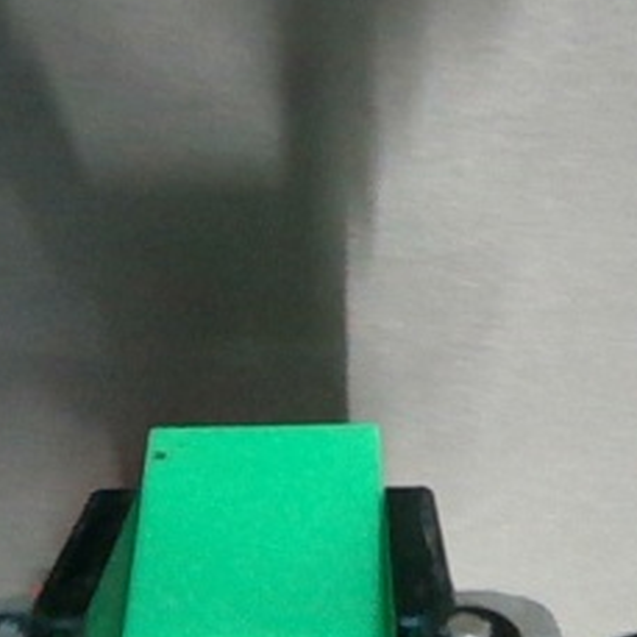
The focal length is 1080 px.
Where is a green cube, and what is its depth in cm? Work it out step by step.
Location: (257, 616)
Edge pixels: (132, 591), (388, 591)
Size in the image = 388 - 132 = 256 px
True size ~ 3.3 cm
Distance from the camera = focal length * true size / size in the image = 1080 * 3.3 / 256 = 13.9 cm
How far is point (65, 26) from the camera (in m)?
0.15
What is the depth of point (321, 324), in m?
0.19
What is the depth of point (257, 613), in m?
0.13
